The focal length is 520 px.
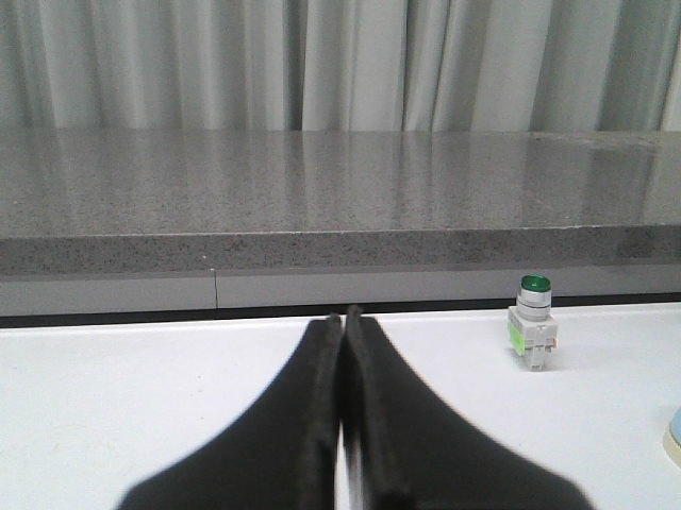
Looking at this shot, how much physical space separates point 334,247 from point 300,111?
670mm

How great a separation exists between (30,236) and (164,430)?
0.769 ft

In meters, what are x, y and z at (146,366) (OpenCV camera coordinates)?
(-0.171, 0.118, 0.461)

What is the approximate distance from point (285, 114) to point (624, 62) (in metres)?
0.761

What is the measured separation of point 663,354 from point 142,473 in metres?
0.458

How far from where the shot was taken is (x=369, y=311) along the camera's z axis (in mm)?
570

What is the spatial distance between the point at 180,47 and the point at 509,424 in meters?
0.943

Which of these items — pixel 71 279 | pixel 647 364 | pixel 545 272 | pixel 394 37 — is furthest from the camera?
pixel 394 37

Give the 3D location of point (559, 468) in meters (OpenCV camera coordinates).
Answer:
(0.148, 0.161, 0.358)

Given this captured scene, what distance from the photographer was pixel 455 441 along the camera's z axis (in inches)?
2.71

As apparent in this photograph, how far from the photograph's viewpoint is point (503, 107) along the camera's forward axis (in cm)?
118.3

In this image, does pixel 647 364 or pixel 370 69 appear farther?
pixel 370 69

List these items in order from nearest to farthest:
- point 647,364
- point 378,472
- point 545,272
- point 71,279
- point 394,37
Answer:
1. point 378,472
2. point 647,364
3. point 71,279
4. point 545,272
5. point 394,37

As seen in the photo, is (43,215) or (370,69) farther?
(370,69)

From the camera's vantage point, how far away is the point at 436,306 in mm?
568

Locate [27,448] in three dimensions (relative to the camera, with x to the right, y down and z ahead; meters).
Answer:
(-0.219, 0.152, 0.366)

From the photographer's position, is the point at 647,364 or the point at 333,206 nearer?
the point at 647,364

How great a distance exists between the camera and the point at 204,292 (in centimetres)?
53.6

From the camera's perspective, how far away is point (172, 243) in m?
0.501

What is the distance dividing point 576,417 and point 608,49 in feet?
3.222

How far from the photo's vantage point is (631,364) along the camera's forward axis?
1.560 feet

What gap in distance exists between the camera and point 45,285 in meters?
0.514

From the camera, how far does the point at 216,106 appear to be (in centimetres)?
107.9
